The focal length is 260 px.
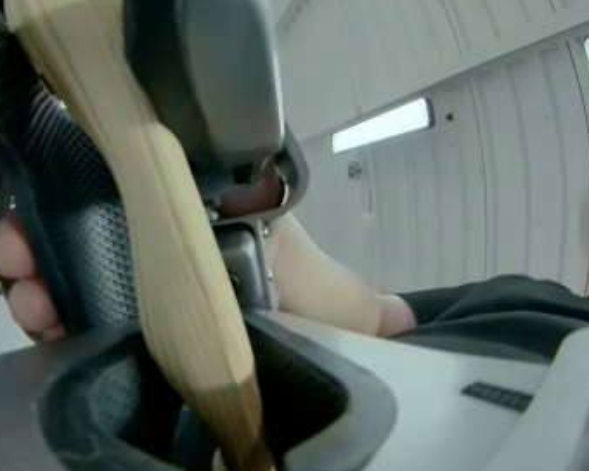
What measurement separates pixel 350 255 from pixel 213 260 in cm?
314.0

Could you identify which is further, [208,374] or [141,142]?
[208,374]

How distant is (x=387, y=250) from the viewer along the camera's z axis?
2.65 metres

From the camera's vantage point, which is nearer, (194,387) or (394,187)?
(194,387)

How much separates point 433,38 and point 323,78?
1362mm

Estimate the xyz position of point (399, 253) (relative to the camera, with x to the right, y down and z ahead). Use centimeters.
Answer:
(97.7, 18.2, 253.8)

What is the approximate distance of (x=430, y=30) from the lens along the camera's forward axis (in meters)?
1.57

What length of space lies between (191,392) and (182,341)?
0.061ft

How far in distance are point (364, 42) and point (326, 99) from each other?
30.11 inches

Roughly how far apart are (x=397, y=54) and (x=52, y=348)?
2.52 meters

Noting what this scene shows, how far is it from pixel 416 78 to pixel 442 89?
21.0cm

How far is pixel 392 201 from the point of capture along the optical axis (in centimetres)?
247.5

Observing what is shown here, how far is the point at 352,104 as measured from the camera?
2446mm

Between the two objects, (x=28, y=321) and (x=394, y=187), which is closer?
(x=28, y=321)

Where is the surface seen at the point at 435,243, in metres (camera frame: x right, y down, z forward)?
(1.156, 0.088, 2.183)

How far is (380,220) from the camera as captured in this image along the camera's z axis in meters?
2.66

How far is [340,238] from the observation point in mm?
3222

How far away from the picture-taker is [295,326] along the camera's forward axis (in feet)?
0.30

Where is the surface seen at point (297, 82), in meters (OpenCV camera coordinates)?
(0.124, -1.959, 3.089)

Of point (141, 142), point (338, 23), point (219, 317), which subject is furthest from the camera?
point (338, 23)

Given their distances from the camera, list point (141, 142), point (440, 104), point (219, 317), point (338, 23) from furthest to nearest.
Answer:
point (338, 23) > point (440, 104) > point (219, 317) > point (141, 142)

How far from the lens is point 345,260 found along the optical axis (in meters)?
3.22

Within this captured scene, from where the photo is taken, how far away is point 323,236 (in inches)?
138.88
